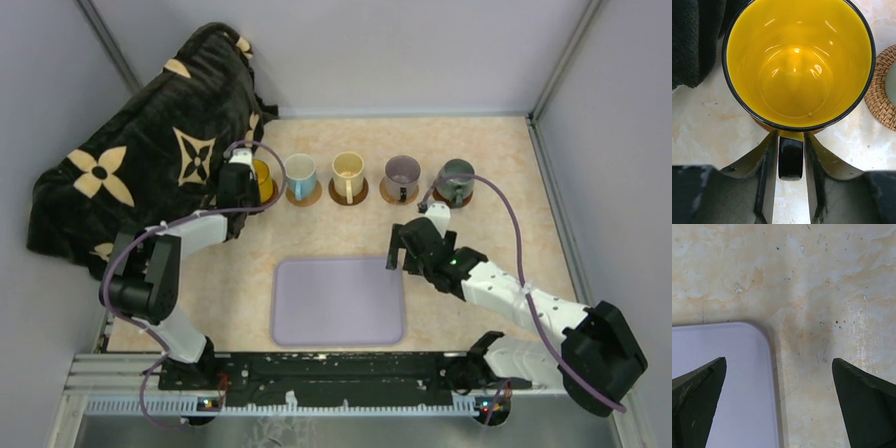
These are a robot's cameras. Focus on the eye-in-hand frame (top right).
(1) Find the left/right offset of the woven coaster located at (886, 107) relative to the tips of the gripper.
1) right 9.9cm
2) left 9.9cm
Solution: 1) right 9.9cm
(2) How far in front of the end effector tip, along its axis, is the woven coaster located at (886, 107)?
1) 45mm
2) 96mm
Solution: 1) 45mm
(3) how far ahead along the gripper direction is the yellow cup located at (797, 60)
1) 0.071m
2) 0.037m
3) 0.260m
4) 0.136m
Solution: 1) 0.071m
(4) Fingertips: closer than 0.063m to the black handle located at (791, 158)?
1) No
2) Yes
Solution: 2) Yes
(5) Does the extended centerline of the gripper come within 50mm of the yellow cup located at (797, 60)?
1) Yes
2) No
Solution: 1) Yes
